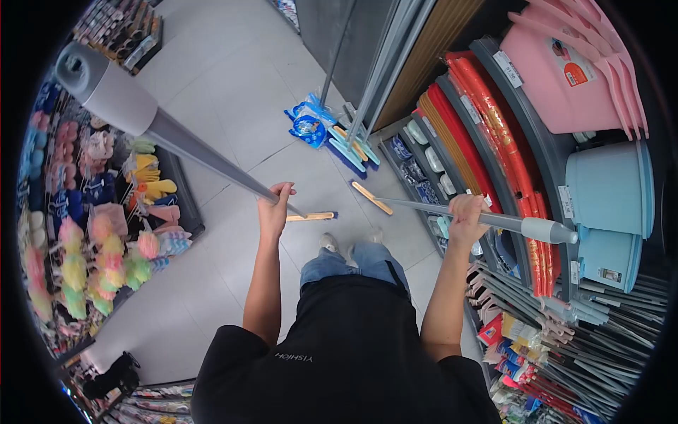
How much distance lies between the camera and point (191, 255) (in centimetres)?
141.7

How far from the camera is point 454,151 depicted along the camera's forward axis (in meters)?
0.78

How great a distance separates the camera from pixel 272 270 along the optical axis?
43.2 centimetres

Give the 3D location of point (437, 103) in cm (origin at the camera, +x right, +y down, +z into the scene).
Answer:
(33.4, -41.8, 69.0)

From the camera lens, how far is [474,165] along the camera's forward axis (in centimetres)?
70.6

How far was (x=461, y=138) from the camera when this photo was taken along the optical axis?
69.1 centimetres

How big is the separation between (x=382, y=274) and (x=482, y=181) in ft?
1.69

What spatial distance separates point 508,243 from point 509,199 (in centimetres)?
30.6

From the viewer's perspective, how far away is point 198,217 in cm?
136.1

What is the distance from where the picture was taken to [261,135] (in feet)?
4.78

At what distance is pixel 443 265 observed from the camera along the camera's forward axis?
380 mm

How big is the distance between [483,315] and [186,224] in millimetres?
2385

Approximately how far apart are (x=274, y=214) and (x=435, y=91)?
0.69 metres

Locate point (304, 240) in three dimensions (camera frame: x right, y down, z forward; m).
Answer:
(-0.303, 0.180, 1.467)

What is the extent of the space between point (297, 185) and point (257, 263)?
1130 millimetres

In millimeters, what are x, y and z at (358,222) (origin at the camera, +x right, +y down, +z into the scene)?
(65, 54, 1484)

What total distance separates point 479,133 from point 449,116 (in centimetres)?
15.3

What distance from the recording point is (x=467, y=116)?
1.909ft
